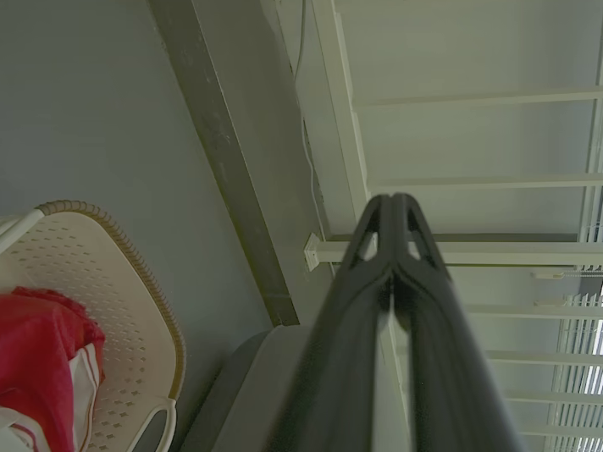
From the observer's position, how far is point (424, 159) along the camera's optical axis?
1.036 meters

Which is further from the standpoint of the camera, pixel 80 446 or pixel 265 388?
pixel 265 388

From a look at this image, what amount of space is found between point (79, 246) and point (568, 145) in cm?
97.7

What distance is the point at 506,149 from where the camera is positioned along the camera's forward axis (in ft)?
3.094

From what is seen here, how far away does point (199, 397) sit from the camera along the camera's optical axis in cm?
80.3

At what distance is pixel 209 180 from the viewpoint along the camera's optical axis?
0.817 meters

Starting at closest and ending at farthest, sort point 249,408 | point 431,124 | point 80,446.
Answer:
point 80,446 < point 249,408 < point 431,124

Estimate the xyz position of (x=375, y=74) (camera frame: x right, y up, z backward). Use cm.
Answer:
(17.6, 37.0, -95.3)

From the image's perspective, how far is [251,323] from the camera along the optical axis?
973 millimetres

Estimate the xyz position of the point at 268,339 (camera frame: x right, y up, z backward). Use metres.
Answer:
(-0.059, -0.209, -0.811)

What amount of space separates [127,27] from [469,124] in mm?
736

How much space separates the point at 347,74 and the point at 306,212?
0.414 m

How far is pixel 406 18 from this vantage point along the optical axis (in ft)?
2.795

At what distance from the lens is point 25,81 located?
0.497m

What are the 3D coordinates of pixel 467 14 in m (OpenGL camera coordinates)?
(0.357, 0.461, -0.807)

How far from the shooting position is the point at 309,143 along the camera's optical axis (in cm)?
112.8

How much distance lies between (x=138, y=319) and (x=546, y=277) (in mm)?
960

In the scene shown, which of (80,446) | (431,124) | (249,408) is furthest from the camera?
(431,124)

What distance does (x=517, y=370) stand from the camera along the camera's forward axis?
1179 mm

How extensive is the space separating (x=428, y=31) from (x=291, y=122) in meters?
0.386

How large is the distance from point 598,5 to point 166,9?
82.8cm

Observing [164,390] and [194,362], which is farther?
[194,362]

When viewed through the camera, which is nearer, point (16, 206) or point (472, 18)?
point (16, 206)
